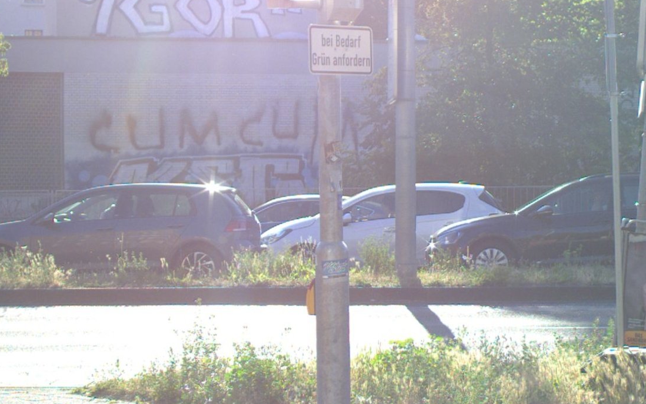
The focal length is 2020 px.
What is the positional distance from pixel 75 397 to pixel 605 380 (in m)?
4.02

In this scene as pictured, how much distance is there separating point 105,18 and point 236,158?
4974mm

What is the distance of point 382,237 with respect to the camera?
2967 centimetres

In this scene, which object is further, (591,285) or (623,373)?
(591,285)

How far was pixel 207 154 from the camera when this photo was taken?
5050cm

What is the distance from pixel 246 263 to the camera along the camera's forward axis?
86.1 feet

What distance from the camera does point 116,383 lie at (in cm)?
1467

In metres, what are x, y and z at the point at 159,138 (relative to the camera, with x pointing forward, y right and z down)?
(50.22, -4.06, -1.55)

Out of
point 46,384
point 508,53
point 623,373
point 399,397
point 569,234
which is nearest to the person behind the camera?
point 623,373

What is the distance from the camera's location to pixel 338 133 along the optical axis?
168 feet

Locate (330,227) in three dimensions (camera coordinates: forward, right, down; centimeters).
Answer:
(2977, 12, 37)

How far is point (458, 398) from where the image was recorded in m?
12.4

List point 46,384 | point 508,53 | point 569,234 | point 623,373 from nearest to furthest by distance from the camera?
point 623,373 < point 46,384 < point 569,234 < point 508,53

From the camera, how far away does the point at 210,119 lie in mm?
50478

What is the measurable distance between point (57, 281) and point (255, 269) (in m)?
2.32

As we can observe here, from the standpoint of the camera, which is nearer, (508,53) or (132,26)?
(508,53)

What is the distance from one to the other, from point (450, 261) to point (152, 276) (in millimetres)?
3652

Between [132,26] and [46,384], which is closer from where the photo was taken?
[46,384]

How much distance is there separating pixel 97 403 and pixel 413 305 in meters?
8.57

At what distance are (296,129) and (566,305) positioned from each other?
95.4ft

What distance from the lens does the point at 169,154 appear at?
50276 mm

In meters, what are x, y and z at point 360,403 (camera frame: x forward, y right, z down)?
(12.77, 0.24, 1.27)

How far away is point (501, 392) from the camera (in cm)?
1203
